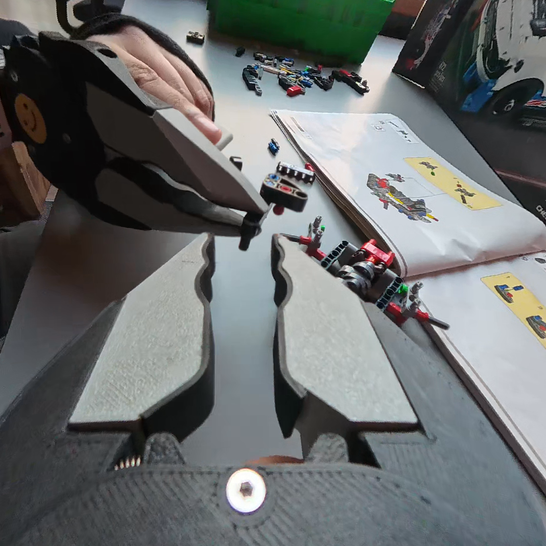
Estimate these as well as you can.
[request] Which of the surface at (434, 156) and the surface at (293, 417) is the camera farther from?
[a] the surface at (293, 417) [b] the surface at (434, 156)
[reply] [b]
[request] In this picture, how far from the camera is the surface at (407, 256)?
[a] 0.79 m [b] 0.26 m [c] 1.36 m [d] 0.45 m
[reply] [b]
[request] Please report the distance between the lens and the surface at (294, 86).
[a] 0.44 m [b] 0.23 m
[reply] [a]
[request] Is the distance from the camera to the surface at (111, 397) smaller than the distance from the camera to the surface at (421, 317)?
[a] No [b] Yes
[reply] [b]
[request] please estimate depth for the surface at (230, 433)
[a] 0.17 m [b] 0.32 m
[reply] [a]
